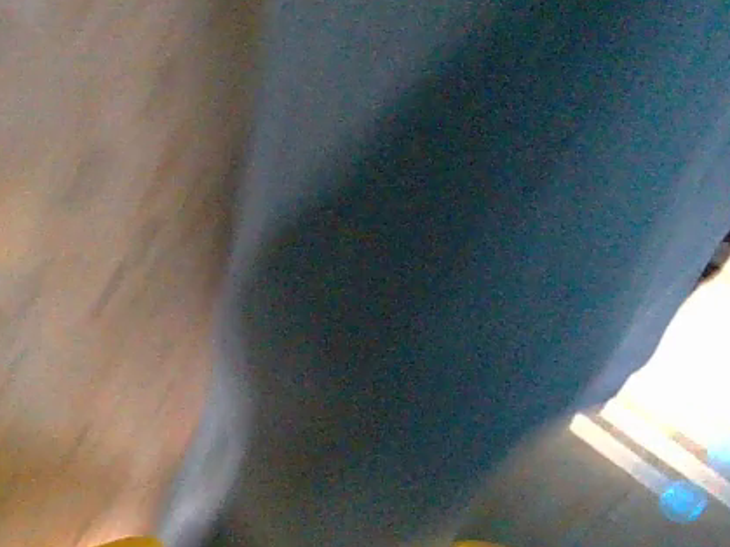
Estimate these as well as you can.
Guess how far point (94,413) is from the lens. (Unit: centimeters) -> Somewhere near 7.6 cm.
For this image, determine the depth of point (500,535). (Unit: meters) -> It's about 0.407 m away.
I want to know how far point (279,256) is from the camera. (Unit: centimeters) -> It's 8.5 cm away.
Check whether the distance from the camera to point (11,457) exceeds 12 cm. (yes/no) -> no
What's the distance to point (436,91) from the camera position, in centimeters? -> I'd say 8.3 cm.
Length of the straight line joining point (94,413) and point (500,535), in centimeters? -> That's roughly 37.7 cm.
